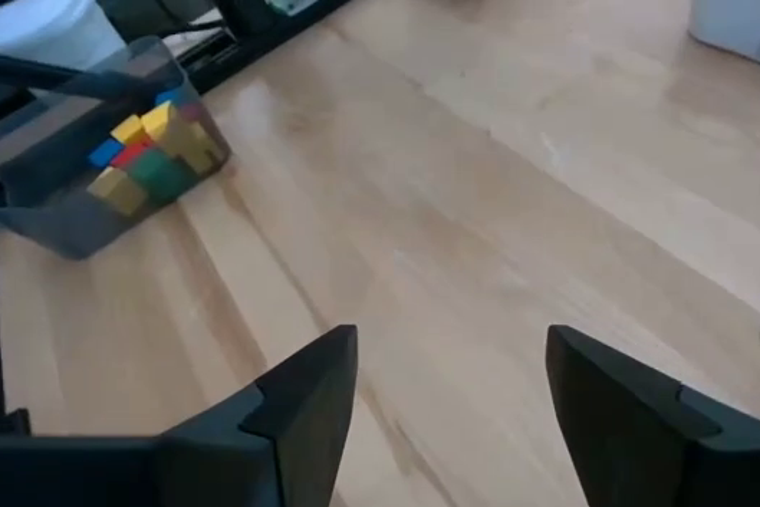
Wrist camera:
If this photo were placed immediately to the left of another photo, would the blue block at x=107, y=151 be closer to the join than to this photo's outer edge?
No
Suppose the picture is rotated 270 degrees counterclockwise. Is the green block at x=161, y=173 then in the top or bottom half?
Top
